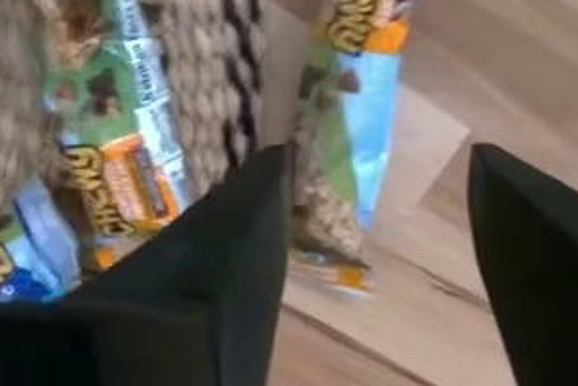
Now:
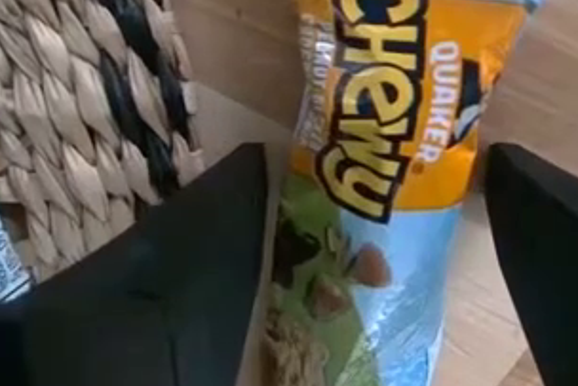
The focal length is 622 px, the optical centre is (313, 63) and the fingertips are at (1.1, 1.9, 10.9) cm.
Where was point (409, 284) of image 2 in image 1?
[370, 92]
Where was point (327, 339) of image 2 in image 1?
[325, 124]
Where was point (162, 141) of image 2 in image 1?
[244, 26]
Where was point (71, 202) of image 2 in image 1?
[194, 55]
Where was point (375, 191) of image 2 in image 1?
[354, 40]
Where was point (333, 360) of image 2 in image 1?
[328, 136]
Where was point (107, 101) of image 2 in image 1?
[219, 1]
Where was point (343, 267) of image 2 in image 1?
[336, 81]
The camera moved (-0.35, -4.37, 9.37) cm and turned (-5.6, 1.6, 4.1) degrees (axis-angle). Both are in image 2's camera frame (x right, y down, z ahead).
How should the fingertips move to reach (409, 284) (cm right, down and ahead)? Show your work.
Same point in image 1: (370, 92)
Lens distortion: small
Without the rotation = (370, 92) rotated by (5.6, -1.6, -4.1) degrees = (352, 28)
Disparity in y = 28 − 284 = -256 px
Pixels from centre = 28 − 63 = -35 px
Depth = (focal length × move down − pixels from centre × move ahead) / disparity = (622 × (-4.37) − (-35) × 9.37) / (-256) = (-2718.14 − (-327.95)) / (-256) = -2390.19 / (-256) = 9.3 cm
Right of the camera = (x − centre x) × depth / focal length = (409 − 313) × 9.3 / 622 = 1.4 cm
Down from the camera = (y − centre y) × depth / focal length = (284 − 63) × 9.3 / 622 = 3.3 cm
From the fingertips = (right, down, depth) − fingertips = (1.4, 3.3, 9.3) − (1.1, 1.9, 10.9) = (0.3, 1.4, -1.6) cm
If I closed now, would that point be between the fingertips? yes
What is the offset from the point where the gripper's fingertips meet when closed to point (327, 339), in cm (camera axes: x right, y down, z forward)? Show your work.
Same point in image 1: (325, 124)
Lens distortion: small
Without the rotation = (325, 124) rotated by (5.6, -1.6, -4.1) degrees = (310, 63)
Disparity in y = 63 − 339 = -276 px
Pixels from centre = 63 − 63 = 0 px
Depth = (focal length × move down − pixels from centre × move ahead) / disparity = (622 × (-4.37) − 0 × 9.37) / (-276) = (-2718.14 − 0) / (-276) = -2718.14 / (-276) = 9.8 cm
Right of the camera = (x − centre x) × depth / focal length = (327 − 313) × 9.8 / 622 = 0.2 cm
Down from the camera = (y − centre y) × depth / focal length = (339 − 63) × 9.8 / 622 = 4.3 cm
From the fingertips = (right, down, depth) − fingertips = (0.2, 4.3, 9.8) − (1.1, 1.9, 10.9) = (-0.9, 2.4, -1.1) cm
If I closed now, would that point be between the fingertips? no
